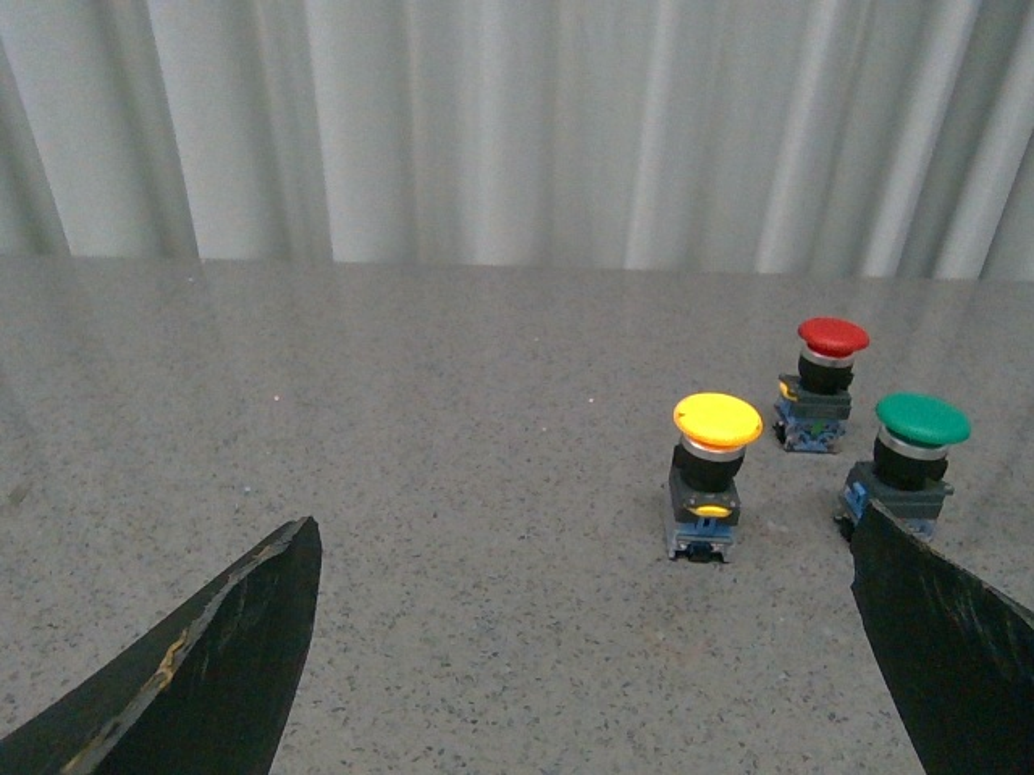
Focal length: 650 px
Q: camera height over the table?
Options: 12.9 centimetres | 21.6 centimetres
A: 21.6 centimetres
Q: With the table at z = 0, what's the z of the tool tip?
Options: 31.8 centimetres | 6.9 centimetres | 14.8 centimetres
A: 14.8 centimetres
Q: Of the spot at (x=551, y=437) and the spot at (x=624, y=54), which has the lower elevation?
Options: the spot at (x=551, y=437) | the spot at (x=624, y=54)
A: the spot at (x=551, y=437)
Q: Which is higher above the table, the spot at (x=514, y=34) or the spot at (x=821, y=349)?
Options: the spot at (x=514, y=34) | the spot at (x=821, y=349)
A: the spot at (x=514, y=34)
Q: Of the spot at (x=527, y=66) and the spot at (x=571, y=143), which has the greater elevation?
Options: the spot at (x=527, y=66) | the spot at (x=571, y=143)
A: the spot at (x=527, y=66)
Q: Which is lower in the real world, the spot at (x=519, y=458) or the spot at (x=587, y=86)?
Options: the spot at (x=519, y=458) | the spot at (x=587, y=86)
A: the spot at (x=519, y=458)
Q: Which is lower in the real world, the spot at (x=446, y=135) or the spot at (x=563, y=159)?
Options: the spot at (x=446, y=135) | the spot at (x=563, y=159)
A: the spot at (x=563, y=159)
